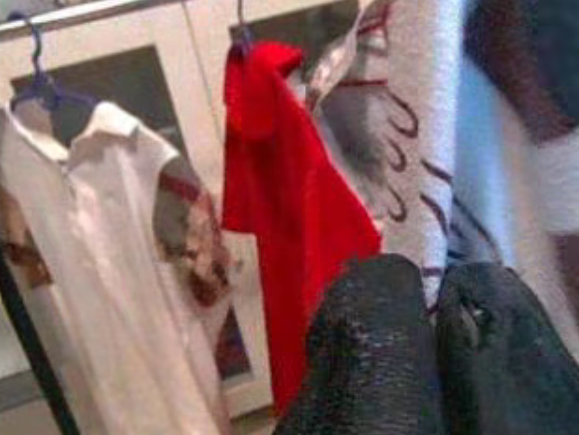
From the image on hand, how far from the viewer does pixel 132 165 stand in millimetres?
798

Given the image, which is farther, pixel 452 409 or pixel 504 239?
pixel 504 239

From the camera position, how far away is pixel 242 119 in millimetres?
864

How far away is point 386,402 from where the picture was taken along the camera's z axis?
0.064m

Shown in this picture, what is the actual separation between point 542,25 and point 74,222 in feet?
2.633

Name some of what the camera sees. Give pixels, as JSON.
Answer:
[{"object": "clothes rail", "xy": [135, 2]}]

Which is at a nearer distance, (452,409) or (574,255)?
(452,409)

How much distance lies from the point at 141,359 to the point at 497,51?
810 millimetres

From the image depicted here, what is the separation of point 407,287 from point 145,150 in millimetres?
728

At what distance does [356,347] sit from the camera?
7.0 centimetres

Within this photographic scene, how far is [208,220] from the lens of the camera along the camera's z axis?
0.782 metres

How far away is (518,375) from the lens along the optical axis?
0.067 meters

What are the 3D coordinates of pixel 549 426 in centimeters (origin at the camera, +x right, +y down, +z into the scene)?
(2.2, 1.8, 6.2)

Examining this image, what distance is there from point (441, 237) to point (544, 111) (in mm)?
24

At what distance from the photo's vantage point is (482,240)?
0.111m

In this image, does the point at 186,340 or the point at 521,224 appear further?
the point at 186,340

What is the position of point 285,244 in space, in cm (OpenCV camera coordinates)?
(-0.3, 3.2, 89.7)

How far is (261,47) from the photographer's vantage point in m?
0.842
